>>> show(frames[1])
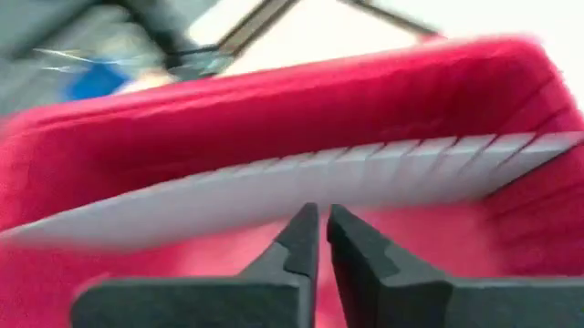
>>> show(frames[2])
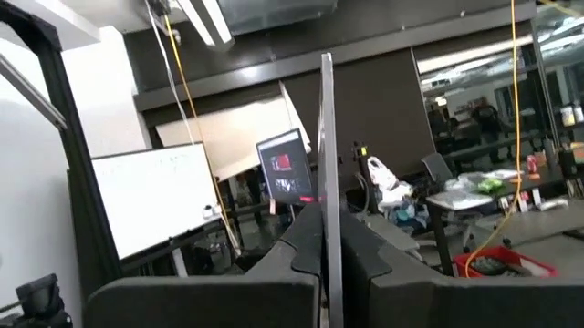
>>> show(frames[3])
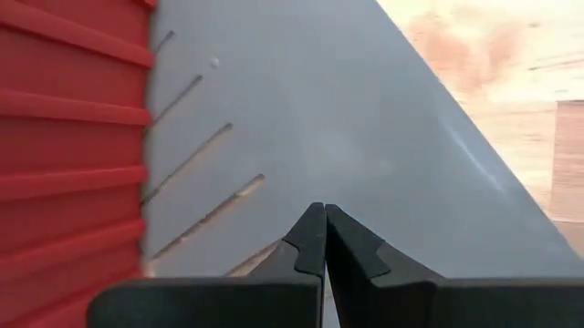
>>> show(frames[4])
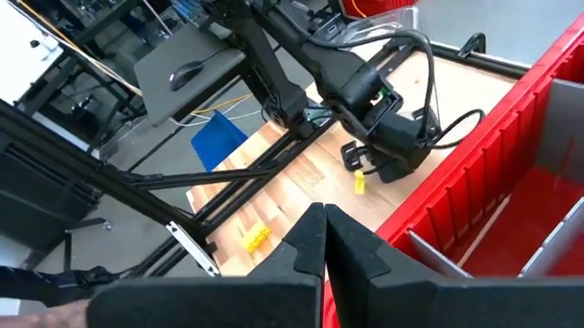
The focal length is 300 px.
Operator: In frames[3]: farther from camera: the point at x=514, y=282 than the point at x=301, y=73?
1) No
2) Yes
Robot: 1
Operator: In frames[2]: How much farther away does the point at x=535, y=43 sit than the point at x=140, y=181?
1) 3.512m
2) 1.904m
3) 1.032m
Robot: 3
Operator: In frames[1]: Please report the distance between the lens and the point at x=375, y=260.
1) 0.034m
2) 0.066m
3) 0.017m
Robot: 2
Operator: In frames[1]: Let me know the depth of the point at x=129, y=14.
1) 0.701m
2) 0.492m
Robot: 2
